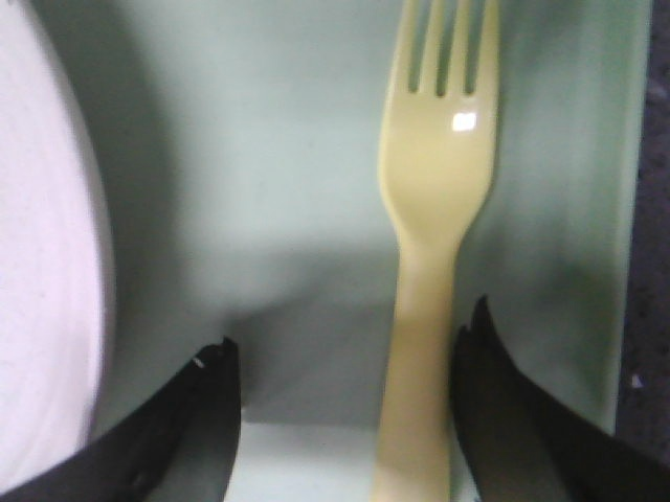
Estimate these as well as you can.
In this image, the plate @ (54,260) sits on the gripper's left.
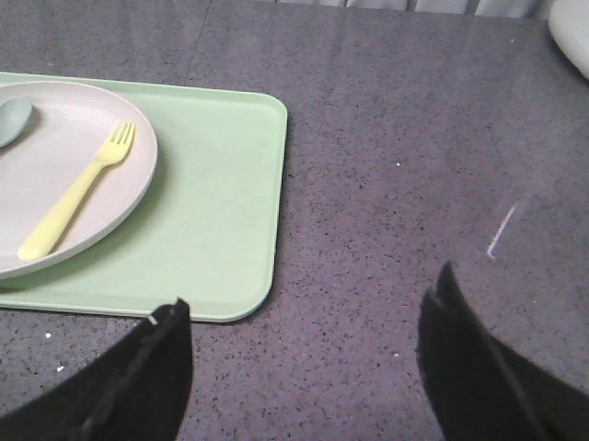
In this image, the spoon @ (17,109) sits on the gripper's left.
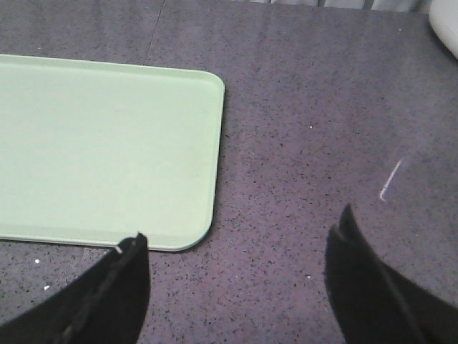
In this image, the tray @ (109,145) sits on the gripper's left.
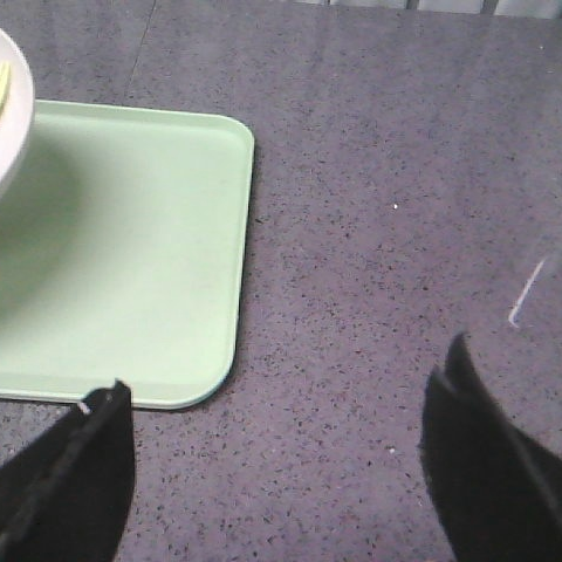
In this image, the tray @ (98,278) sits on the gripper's left.
